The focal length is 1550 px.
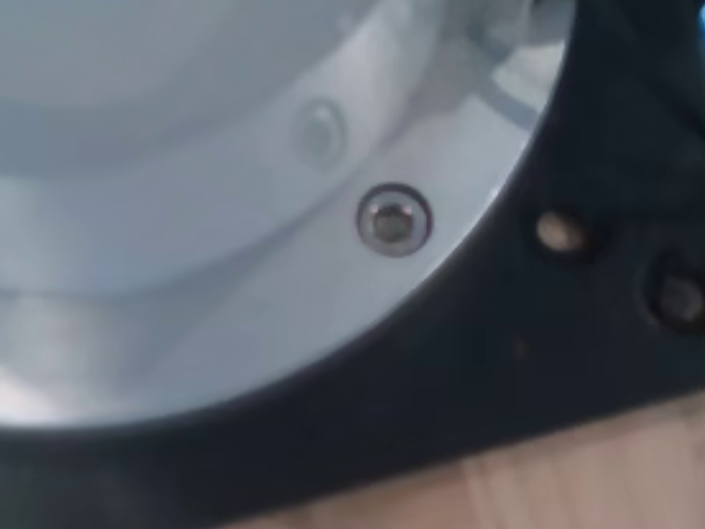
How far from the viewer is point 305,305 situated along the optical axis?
0.165 m

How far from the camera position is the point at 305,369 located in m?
0.171

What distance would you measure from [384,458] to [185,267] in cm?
5.6

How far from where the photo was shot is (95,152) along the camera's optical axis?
0.110 meters

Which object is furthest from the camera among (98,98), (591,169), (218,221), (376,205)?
(591,169)

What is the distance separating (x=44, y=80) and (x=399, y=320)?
3.23 inches

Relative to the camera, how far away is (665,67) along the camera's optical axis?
0.195 metres

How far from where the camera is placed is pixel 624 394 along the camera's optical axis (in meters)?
0.187

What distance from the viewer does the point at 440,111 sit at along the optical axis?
0.490ft

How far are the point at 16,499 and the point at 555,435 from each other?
0.211 ft

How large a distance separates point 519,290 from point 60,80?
8.6 centimetres

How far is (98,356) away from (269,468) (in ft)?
0.077

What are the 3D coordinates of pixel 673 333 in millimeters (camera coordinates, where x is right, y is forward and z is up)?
(39, 189, -8)

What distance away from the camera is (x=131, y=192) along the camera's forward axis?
0.388 ft

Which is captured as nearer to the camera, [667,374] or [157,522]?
[157,522]

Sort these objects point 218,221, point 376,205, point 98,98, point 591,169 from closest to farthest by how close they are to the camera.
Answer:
point 98,98 → point 218,221 → point 376,205 → point 591,169

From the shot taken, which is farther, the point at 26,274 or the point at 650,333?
the point at 650,333

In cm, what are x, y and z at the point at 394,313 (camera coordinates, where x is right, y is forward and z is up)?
(0.5, 17.4, -0.5)

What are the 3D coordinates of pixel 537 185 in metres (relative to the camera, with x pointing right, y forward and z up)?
(0.021, 0.177, 0.009)

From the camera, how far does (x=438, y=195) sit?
0.563 feet

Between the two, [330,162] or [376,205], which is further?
[376,205]

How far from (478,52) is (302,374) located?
0.137 ft

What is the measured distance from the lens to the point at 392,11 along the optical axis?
0.380ft
